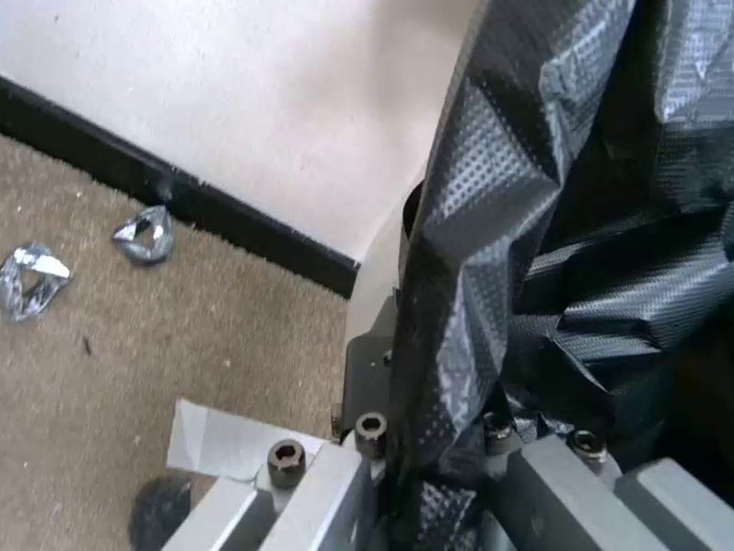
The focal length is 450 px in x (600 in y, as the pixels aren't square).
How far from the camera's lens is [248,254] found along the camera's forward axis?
57.0 centimetres

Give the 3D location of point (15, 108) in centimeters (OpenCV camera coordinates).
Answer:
(-33.9, -12.1, 44.2)

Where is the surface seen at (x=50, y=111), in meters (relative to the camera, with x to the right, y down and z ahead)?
(-0.308, -0.119, 0.445)

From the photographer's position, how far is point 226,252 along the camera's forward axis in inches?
21.85

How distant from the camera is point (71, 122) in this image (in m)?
0.45

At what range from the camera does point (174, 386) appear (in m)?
0.47

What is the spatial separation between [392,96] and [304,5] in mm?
101

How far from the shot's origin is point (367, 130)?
1.495 feet

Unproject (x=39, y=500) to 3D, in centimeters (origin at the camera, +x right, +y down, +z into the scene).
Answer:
(-26.9, 13.9, 37.0)

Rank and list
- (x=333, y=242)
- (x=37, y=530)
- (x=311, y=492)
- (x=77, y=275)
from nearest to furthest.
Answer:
(x=311, y=492) → (x=37, y=530) → (x=77, y=275) → (x=333, y=242)

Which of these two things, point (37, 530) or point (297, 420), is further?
point (297, 420)

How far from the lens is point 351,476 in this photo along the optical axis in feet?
0.30

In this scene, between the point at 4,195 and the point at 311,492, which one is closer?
the point at 311,492

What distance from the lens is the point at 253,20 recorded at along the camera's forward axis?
1.268ft

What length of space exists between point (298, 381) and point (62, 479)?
0.24 metres

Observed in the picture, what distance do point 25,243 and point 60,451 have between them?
0.511ft

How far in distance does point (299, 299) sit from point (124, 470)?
249 millimetres

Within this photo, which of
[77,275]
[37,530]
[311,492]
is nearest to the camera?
[311,492]

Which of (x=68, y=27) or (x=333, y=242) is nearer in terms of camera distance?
(x=68, y=27)

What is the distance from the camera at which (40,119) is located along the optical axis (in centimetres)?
44.9

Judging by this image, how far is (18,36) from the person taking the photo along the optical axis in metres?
0.40

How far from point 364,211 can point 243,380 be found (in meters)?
0.20

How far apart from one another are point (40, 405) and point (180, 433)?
0.12m
